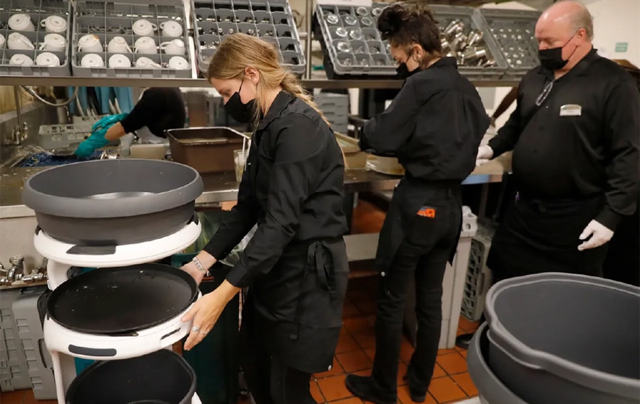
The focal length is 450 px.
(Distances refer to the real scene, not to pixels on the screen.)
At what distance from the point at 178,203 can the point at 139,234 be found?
0.11 m

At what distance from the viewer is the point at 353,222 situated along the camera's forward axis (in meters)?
4.05

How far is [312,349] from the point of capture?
1.38 m

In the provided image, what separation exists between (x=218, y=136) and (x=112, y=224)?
130 cm

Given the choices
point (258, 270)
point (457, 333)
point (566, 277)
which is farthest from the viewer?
point (457, 333)

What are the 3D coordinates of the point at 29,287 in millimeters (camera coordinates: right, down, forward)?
(-1226, 363, 1915)

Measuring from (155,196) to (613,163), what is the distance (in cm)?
171

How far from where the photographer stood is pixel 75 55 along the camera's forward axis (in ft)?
6.04

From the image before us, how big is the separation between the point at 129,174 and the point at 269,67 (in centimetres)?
52

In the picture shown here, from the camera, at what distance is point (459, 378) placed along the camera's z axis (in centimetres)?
221

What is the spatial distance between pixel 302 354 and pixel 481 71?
180 cm

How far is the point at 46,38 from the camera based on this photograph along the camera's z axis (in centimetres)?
187

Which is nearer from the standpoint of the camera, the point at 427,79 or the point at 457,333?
the point at 427,79

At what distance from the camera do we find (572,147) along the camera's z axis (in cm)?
185

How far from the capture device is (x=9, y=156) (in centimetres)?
234

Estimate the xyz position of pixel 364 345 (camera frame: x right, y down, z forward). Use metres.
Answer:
(0.24, 0.77, 2.44)

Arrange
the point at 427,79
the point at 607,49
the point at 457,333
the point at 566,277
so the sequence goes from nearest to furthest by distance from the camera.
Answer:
the point at 566,277 → the point at 427,79 → the point at 457,333 → the point at 607,49

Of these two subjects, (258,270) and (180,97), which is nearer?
(258,270)

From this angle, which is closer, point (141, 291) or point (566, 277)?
point (566, 277)

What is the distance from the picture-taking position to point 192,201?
1157 mm

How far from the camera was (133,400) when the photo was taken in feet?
4.83

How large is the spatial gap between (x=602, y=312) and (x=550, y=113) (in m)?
1.25

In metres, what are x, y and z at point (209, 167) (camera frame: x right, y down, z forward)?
(-0.51, -0.16, 2.07)
